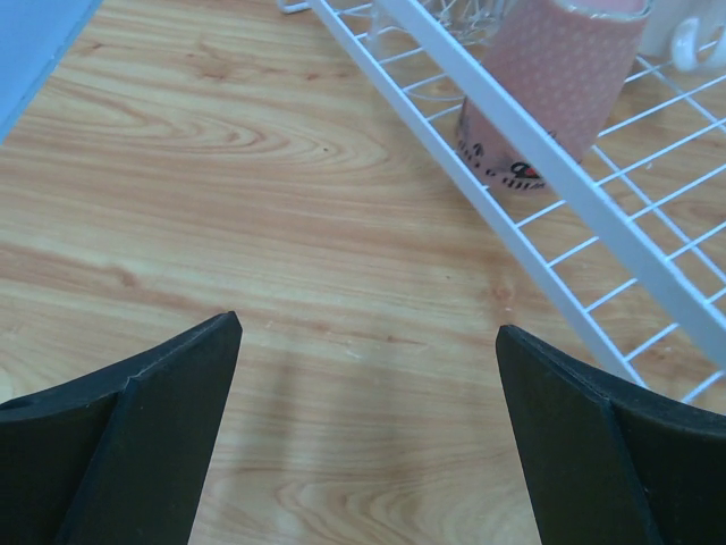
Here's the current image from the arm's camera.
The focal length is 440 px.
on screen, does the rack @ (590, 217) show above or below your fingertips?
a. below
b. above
b. above
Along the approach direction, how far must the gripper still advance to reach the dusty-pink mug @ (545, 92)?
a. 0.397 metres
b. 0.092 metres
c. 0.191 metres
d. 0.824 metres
b. 0.092 metres
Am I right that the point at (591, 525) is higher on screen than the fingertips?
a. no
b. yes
a. no
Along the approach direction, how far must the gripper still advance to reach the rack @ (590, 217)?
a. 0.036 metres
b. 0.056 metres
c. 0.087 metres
a. 0.036 metres
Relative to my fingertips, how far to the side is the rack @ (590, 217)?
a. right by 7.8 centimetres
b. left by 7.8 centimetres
a. right by 7.8 centimetres
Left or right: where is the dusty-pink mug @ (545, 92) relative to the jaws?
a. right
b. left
a. right
